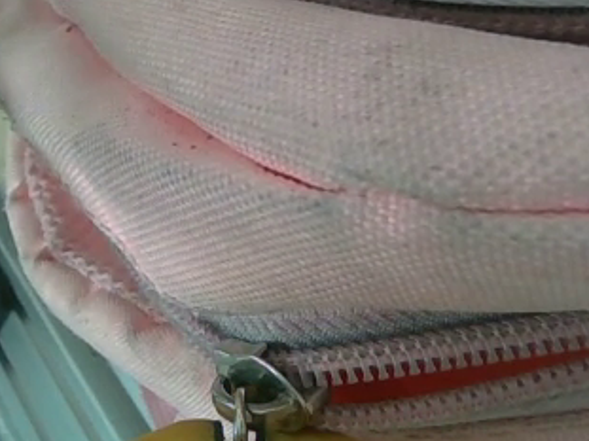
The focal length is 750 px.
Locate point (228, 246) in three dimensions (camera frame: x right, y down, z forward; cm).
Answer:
(-0.8, 0.3, 8.9)

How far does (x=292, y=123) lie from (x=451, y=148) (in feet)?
0.062

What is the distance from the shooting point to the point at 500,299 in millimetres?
80

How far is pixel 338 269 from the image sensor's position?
0.278ft

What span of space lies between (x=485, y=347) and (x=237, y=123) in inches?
1.51

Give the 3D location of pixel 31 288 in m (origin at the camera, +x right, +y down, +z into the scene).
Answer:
(-0.147, 0.038, 0.407)

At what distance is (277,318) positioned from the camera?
9.1 cm

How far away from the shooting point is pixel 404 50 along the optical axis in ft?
0.277

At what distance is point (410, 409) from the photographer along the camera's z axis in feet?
0.285

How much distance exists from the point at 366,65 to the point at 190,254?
0.031 m

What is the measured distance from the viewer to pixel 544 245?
7.6 cm

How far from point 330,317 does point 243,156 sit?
2.2 centimetres

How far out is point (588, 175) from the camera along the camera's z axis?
74mm

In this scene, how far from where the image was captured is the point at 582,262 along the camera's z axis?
2.98 inches

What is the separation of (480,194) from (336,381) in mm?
27

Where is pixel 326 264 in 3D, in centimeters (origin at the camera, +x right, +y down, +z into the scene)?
(0.3, 0.5, 8.5)

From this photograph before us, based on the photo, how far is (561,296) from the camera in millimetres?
78
